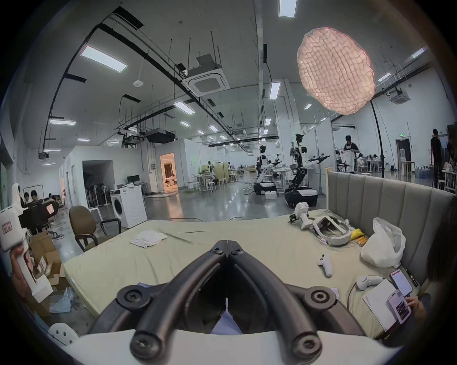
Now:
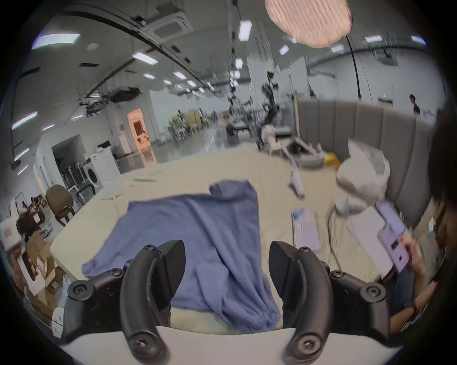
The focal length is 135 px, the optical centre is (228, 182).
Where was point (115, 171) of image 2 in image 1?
[141, 210]
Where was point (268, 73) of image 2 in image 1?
[297, 135]
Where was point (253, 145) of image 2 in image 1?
[286, 218]
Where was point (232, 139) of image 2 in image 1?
[259, 197]
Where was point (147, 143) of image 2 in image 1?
[175, 187]
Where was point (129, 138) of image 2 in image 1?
[158, 178]
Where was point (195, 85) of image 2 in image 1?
[225, 138]
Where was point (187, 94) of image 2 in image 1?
[217, 146]
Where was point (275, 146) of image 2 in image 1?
[307, 222]
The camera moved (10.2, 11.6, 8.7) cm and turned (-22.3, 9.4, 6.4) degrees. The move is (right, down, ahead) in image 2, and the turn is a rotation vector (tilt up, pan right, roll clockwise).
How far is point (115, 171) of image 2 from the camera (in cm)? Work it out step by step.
Match in image 1: (141, 210)
Lens distortion: too large to triangulate
Depth by eye ≈ 225.2 cm
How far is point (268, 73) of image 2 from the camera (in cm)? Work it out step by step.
Match in image 1: (297, 135)
Lens distortion: too large to triangulate
Depth by eye ≈ 205.4 cm
